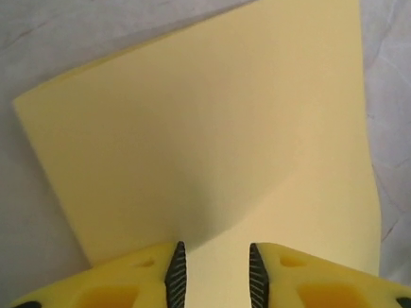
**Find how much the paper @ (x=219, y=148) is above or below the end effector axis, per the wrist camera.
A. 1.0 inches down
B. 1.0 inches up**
B

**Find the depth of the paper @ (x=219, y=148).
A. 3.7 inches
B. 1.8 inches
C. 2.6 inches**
A

